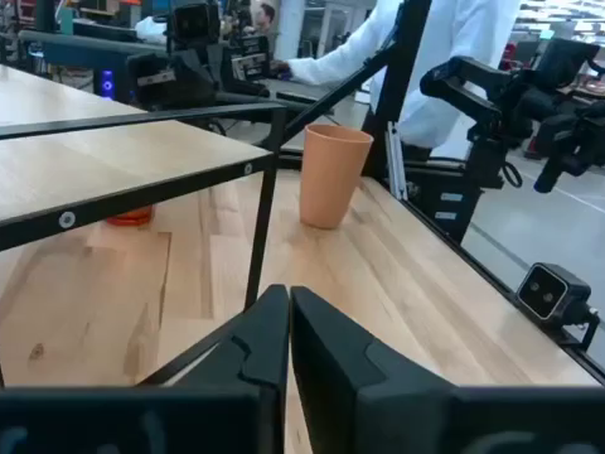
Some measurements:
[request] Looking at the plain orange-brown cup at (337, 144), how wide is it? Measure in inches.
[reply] 2.9 in wide.
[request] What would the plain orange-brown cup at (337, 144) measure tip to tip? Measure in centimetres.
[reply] Somewhere around 14.1 cm.
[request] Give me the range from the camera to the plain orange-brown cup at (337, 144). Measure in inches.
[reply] Its depth is about 19.5 in.
